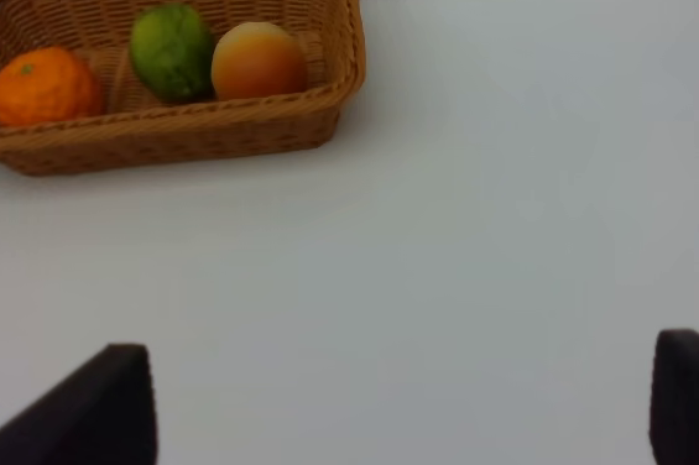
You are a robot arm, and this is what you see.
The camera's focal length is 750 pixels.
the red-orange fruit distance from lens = 0.521 m
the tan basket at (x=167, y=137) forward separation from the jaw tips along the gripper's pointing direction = 0.391 m
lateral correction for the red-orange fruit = left
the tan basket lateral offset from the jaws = left by 0.136 m
